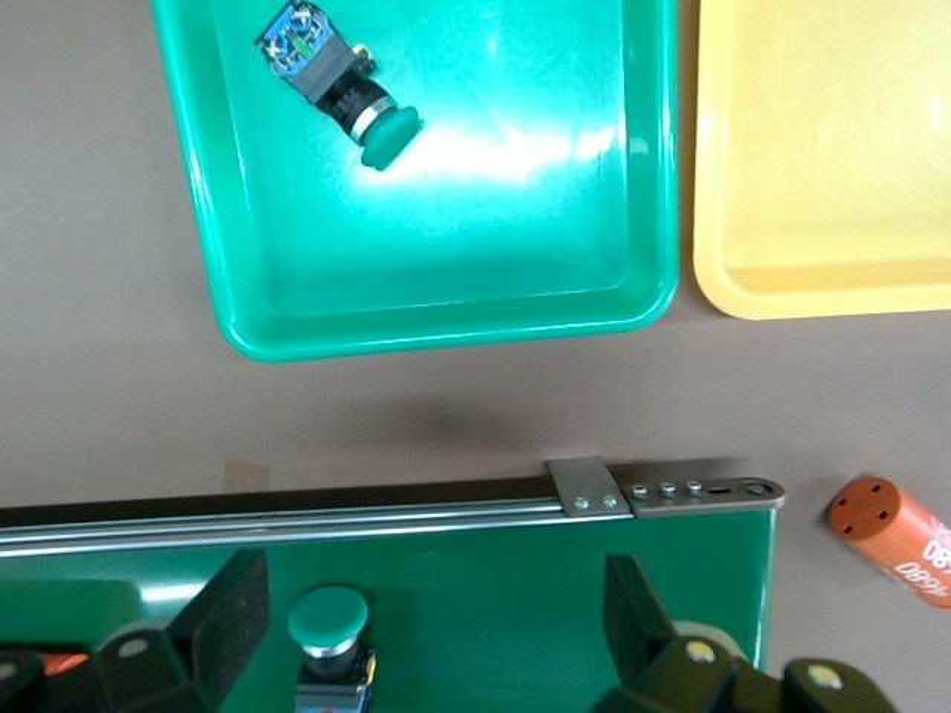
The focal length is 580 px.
<question>How much should the end effector move right or left, up or down, and forward or back to get to the green tray seen at <523, 222>, in metres? Leave out the unit. Use signs: + is left and up and forward.</question>
<answer>[-0.038, 0.117, 0.174]</answer>
<question>For the green button seen at <329, 617>, what's the left/right correction for the gripper, in metres? Leave out the unit. Count left as positive.</question>
<answer>0.067</answer>
<question>Say whether the arm needs to shift left or right to align with the yellow tray seen at <823, 207>.</question>
<answer>right</answer>
<question>Is the gripper going to be short of the yellow tray seen at <823, 207> even after moving 0.3 meters in the direction it points? True or false?</question>
<answer>false</answer>
<question>In the direction the gripper is pointing, how far off is the green button seen at <329, 617>, in metres? Leave out the unit.</question>
<answer>0.129</answer>
<question>In the wrist camera's image, what's the vertical gap between the green button seen at <329, 617> and the gripper's pointing direction, in metres? Leave out the unit. Count up as positive.</question>
<answer>-0.092</answer>
